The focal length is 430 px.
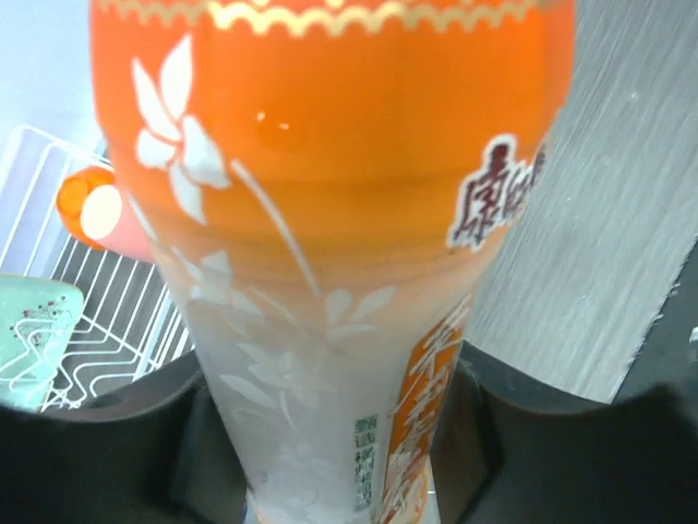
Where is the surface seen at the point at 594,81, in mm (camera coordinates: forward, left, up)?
(408, -236, 176)

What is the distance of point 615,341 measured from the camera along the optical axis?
1.246ft

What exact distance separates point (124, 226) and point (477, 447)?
44.2 centimetres

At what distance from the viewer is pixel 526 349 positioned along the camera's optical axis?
40.4cm

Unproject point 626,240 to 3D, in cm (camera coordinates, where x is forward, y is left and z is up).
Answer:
(38.5, -25.1, 2.2)

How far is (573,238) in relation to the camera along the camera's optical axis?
1.313 ft

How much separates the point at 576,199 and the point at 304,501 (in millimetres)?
395

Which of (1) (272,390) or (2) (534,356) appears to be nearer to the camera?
(1) (272,390)

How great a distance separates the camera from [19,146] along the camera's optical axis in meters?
0.538

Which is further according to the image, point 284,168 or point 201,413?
point 201,413

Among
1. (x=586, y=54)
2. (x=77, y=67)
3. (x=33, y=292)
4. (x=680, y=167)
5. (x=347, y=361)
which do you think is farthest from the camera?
(x=77, y=67)

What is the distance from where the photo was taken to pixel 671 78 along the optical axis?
38.7 centimetres

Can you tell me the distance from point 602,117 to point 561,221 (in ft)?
0.347

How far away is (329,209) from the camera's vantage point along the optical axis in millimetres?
50

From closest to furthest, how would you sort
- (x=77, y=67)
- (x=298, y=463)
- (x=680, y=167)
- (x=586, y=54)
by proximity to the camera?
(x=298, y=463)
(x=680, y=167)
(x=586, y=54)
(x=77, y=67)

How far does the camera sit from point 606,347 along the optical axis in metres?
0.381

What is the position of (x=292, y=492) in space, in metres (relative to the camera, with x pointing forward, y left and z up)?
(0.098, 0.013, -0.053)

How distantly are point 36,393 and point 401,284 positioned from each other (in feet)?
2.237

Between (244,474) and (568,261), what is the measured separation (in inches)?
14.92

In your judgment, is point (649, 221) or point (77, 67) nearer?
point (649, 221)

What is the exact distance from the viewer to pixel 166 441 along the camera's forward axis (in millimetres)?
66

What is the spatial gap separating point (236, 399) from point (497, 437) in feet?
0.153

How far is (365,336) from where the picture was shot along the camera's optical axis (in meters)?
0.064
